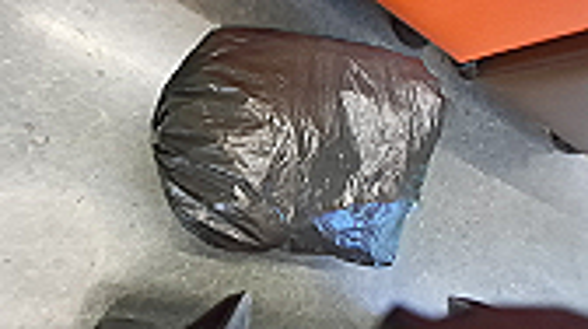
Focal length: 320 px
The camera is separated from the trash bag at (295, 120) by 0.32 m.
Edge to edge, the trash bag at (295, 120) spans 0.30 m.
